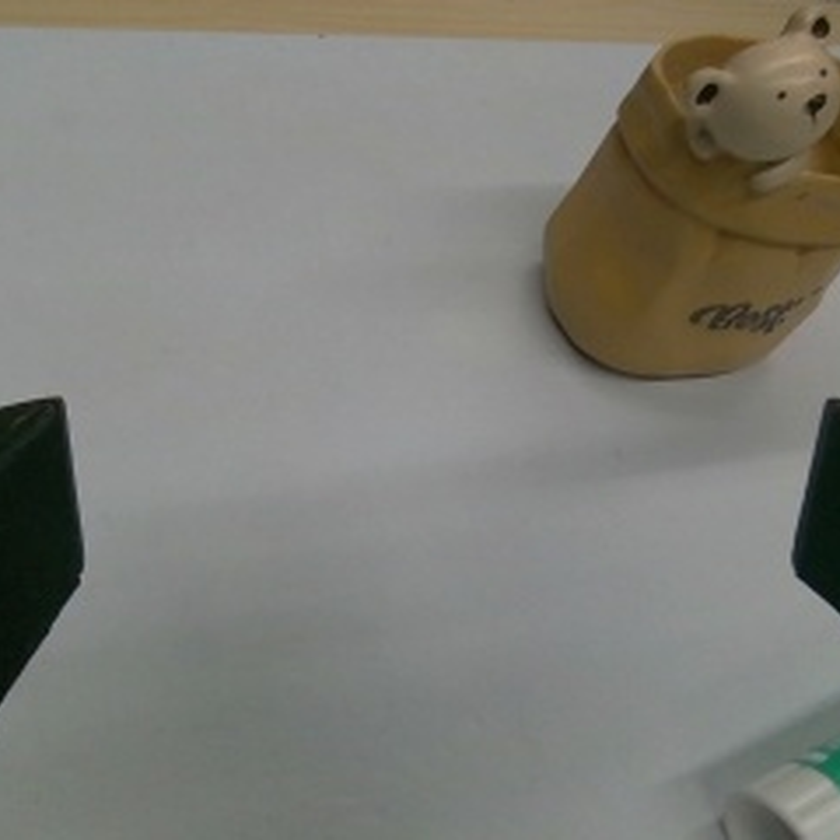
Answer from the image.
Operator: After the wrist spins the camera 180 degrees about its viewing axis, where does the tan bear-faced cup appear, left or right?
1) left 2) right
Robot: 1
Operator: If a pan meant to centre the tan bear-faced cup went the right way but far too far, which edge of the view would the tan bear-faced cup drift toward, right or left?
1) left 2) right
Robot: 1
